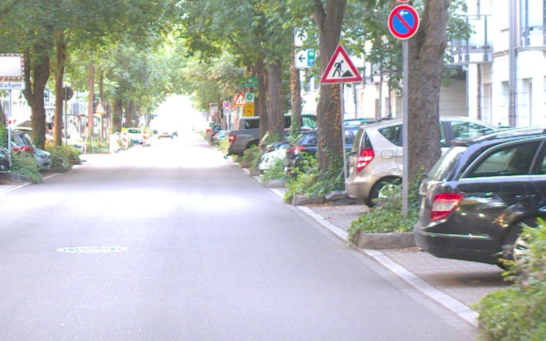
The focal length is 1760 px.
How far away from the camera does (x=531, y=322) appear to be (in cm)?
1160

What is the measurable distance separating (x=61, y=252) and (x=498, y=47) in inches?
1226

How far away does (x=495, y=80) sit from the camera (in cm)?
5258

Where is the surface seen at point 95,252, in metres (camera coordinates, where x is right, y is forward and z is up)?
(-2.13, 21.10, -0.98)

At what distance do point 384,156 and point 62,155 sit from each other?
33.5 meters

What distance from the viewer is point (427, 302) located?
1549cm

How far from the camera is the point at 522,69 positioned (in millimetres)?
48641

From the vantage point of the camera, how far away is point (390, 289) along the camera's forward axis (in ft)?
54.0

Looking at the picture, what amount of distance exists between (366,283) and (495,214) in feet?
5.41

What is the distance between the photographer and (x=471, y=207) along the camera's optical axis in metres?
16.2

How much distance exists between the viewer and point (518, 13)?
49.4 metres

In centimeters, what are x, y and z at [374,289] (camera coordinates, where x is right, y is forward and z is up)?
(95, 1652, -111)

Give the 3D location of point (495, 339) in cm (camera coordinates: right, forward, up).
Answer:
(154, 1223, -116)

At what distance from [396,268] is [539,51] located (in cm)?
2750

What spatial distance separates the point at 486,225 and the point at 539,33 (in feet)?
85.4

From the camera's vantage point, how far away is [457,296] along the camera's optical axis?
15.8m

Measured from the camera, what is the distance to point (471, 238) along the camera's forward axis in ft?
53.3
